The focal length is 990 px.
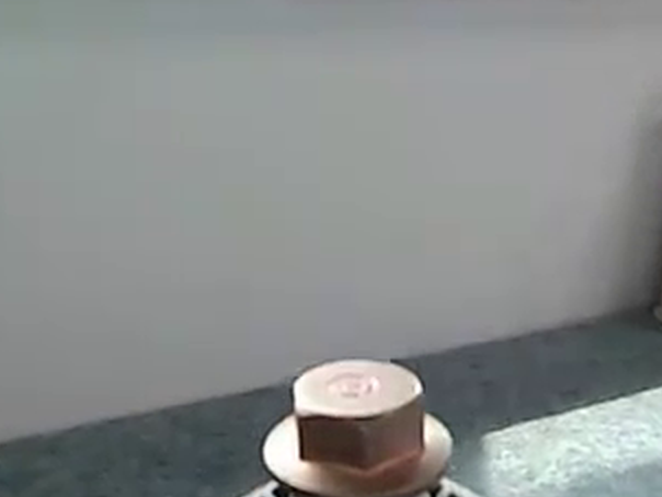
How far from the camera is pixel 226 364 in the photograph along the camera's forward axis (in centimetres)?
56.9

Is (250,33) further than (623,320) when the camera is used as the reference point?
No

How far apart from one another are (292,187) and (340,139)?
0.04 m

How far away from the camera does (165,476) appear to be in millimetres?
498

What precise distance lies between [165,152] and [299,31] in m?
0.09

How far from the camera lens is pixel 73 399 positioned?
1.747 feet

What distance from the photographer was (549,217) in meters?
0.64

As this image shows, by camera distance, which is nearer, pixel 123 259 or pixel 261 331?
pixel 123 259

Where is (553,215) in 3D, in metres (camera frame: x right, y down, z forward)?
(0.145, -0.022, 0.643)

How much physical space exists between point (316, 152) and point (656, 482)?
0.26m

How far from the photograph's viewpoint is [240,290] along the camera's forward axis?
556 millimetres

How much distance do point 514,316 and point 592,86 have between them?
157 millimetres

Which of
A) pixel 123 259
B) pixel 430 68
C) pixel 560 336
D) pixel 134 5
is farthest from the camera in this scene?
pixel 560 336

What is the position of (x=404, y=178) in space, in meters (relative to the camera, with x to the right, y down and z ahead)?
(0.043, -0.041, 0.580)

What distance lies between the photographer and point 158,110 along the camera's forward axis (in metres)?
0.50

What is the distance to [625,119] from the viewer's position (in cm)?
64.2

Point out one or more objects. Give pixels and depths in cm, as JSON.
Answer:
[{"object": "copper bolt", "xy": [358, 441], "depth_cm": 11.0}]

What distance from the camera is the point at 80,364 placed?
0.53 metres
